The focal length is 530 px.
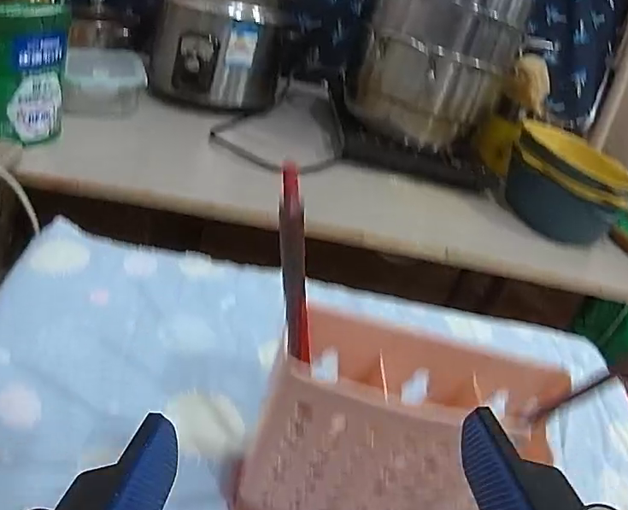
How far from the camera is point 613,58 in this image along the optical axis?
1018 mm

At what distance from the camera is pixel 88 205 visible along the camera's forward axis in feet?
2.039

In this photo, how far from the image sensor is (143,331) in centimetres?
42.7

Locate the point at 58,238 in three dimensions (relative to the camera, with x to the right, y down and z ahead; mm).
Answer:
(-267, -19, 505)

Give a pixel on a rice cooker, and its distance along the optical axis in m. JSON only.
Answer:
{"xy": [217, 44], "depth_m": 0.795}

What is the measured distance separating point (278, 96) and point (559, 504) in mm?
1063

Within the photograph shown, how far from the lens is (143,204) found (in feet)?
2.068

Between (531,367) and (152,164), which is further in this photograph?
(152,164)

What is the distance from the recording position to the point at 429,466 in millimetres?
264

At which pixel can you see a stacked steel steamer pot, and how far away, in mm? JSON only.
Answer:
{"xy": [439, 53], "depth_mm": 740}

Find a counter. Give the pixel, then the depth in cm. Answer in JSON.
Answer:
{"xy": [179, 160], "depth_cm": 69.6}

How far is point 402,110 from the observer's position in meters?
0.813

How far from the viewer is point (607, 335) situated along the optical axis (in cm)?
93.5

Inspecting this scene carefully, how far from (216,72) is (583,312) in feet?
2.707

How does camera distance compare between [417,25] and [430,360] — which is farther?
[417,25]

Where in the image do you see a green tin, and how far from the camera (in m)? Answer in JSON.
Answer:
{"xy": [22, 70], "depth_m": 0.553}

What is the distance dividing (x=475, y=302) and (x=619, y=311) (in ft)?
1.061

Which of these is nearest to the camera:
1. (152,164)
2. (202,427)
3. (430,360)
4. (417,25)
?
(430,360)

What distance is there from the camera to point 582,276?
74.3 cm

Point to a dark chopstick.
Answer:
(580, 395)

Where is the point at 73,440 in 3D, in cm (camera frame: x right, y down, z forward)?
(-16.5, 12.5, 31.7)

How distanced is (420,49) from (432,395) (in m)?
0.588
